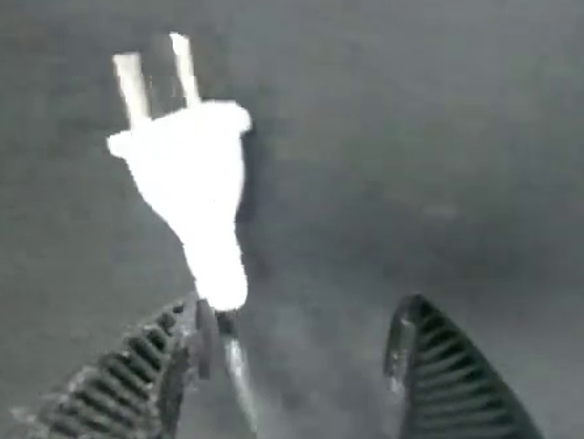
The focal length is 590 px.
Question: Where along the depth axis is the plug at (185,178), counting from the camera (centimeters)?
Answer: Maybe 11.9 cm.

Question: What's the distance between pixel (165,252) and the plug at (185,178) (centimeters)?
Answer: Around 2.4 cm, point to point.

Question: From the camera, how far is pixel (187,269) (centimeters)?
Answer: I'd estimate 13.8 cm.

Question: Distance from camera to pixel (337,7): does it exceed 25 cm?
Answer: no

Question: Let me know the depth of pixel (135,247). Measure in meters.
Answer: Looks like 0.135 m.

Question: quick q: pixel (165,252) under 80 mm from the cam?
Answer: no

